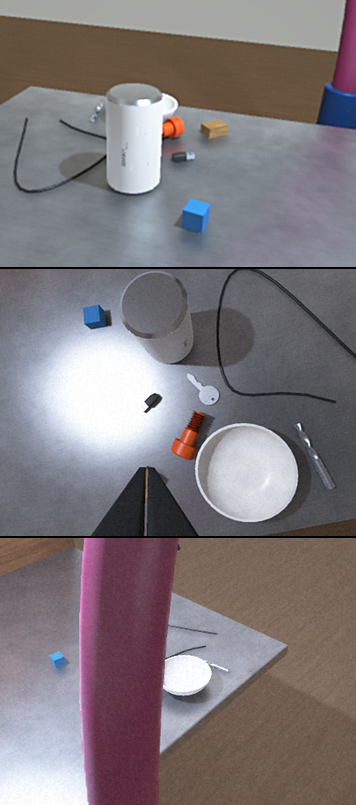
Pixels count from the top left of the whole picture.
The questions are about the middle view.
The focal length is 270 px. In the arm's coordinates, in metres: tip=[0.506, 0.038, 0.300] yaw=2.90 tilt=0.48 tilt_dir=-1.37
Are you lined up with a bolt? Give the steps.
Bolt: pixel (188, 438)
Going straight down, the gripper lands at: (186, 438)
Offset right in the picture ~ 0.003 m
Offset up in the picture ~ 0.001 m
Picture right, in the arm's axes = (cos(yaw), sin(yaw)) = (cos(2.90), sin(2.90)) = (-0.971, 0.239)
Picture up, in the arm's axes = (-sin(yaw), cos(yaw)) = (-0.239, -0.971)
Move = offset right * picture right + offset up * picture up = 0.003 * (-0.971, 0.239) + 0.001 * (-0.239, -0.971) = (-0.003, 0.000) m
Target = tip + move = (0.506, 0.038) + (-0.003, 0.000) = (0.503, 0.038) m
Distance to move = sqrt((-0.003)**2 + 0.000**2) = 0.003 m
Lined up (within 0.02 m)? 0.003 < 0.02, so yes
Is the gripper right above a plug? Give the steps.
Plug: pixel (149, 402)
Going straight down, the gripper lands at: (186, 438)
Offset right in the picture ~ -0.050 m
Offset up in the picture ~ 0.045 m
Picture right, in the arm's axes = (cos(yaw), sin(yaw)) = (cos(2.90), sin(2.90)) = (-0.971, 0.239)
Picture up, in the arm's axes = (-sin(yaw), cos(yaw)) = (-0.239, -0.971)
Move = offset right * picture right + offset up * picture up = -0.050 * (-0.971, 0.239) + 0.045 * (-0.239, -0.971) = (0.038, -0.056) m
Target = tip + move = (0.506, 0.038) + (0.038, -0.056) = (0.544, -0.018) m
Distance to move = sqrt(0.038**2 + (-0.056)**2) = 0.068 m
Lined up (within 0.02 m)? 0.068 >= 0.02, so no
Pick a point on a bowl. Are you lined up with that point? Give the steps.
Bowl: pixel (246, 472)
Going straight down, the gripper lands at: (186, 438)
Offset right in the picture ~ 0.074 m
Offset up in the picture ~ -0.041 m
Picture right, in the arm's axes = (cos(yaw), sin(yaw)) = (cos(2.90), sin(2.90)) = (-0.971, 0.239)
Picture up, in the arm's axes = (-sin(yaw), cos(yaw)) = (-0.239, -0.971)
Move = offset right * picture right + offset up * picture up = 0.074 * (-0.971, 0.239) + (-0.041) * (-0.239, -0.971) = (-0.062, 0.057) m
Target = tip + move = (0.506, 0.038) + (-0.062, 0.057) = (0.444, 0.095) m
Distance to move = sqrt((-0.062)**2 + 0.057**2) = 0.084 m
Lined up (within 0.02 m)? 0.084 >= 0.02, so no
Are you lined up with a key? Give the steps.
Key: pixel (204, 391)
Going straight down, the gripper lands at: (186, 438)
Offset right in the picture ~ 0.022 m
Offset up in the picture ~ 0.060 m
Picture right, in the arm's axes = (cos(yaw), sin(yaw)) = (cos(2.90), sin(2.90)) = (-0.971, 0.239)
Picture up, in the arm's axes = (-sin(yaw), cos(yaw)) = (-0.239, -0.971)
Move = offset right * picture right + offset up * picture up = 0.022 * (-0.971, 0.239) + 0.060 * (-0.239, -0.971) = (-0.036, -0.053) m
Target = tip + move = (0.506, 0.038) + (-0.036, -0.053) = (0.470, -0.015) m
Distance to move = sqrt((-0.036)**2 + (-0.053)**2) = 0.064 m
Lined up (within 0.02 m)? 0.064 >= 0.02, so no
